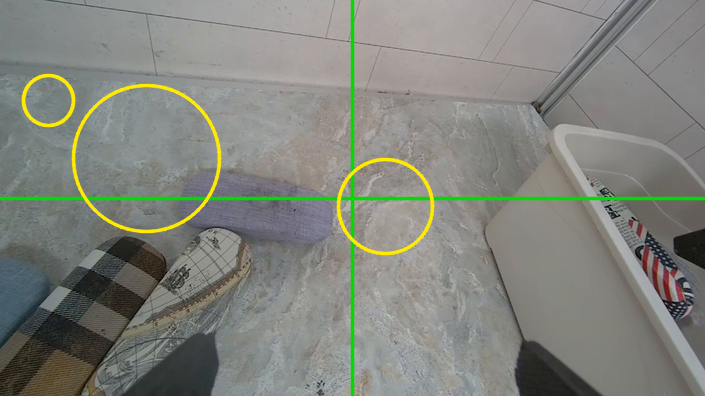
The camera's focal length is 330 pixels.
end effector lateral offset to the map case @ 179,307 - 0.16 meters left
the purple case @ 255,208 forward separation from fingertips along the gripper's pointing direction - 0.22 meters
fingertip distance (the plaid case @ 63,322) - 0.27 meters
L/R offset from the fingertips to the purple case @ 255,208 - 0.12 meters left
